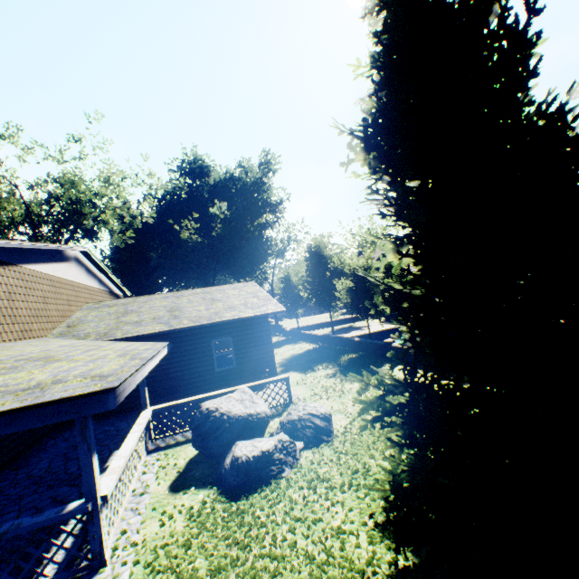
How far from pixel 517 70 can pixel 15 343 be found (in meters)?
15.3

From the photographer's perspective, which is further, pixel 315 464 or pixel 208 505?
pixel 315 464

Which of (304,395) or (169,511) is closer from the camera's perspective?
(169,511)

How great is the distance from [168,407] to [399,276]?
3195 centimetres

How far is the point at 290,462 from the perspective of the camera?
6.77 meters

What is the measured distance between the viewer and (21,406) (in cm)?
413

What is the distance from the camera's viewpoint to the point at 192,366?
14297 millimetres

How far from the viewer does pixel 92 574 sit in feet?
15.3

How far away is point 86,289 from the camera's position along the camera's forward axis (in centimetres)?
1828

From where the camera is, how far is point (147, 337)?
1384cm

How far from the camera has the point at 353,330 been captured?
29.1 m

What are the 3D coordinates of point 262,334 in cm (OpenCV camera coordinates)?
(-143, 239, 1547)

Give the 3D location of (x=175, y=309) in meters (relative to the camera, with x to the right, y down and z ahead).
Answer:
(-6.13, 1.09, 15.50)

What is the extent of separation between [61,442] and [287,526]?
10.5 meters

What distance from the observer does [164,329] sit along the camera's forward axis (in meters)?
12.7

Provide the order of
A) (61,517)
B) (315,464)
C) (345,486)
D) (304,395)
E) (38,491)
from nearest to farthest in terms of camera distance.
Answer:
(61,517), (345,486), (315,464), (38,491), (304,395)

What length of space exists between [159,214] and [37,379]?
50.2m

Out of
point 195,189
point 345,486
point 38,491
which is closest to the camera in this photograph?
point 345,486

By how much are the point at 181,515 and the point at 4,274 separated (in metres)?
10.8

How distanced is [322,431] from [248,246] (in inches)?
1966

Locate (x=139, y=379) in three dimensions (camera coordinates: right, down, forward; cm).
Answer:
(-334, 201, 645)

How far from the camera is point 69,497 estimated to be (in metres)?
7.05

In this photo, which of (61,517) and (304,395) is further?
(304,395)
